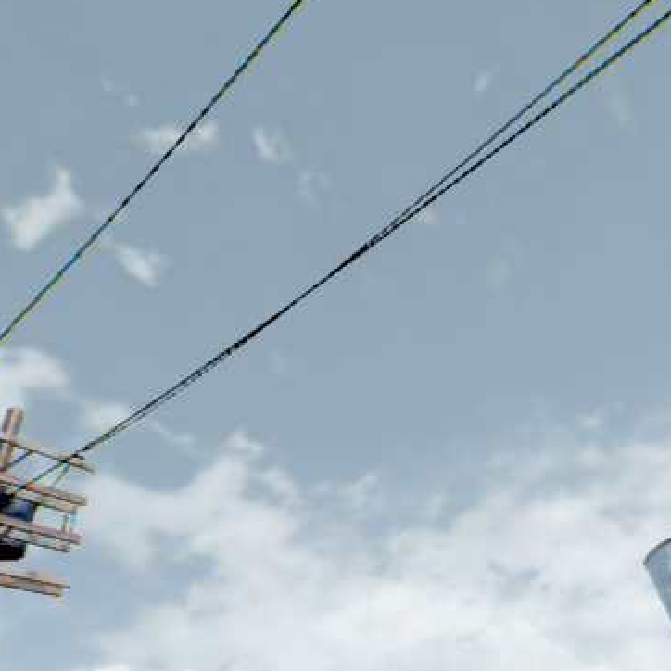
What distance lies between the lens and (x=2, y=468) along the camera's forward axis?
341 inches

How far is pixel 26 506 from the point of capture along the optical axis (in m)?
8.78

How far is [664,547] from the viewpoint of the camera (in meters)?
20.7

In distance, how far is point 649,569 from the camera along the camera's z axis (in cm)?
2147
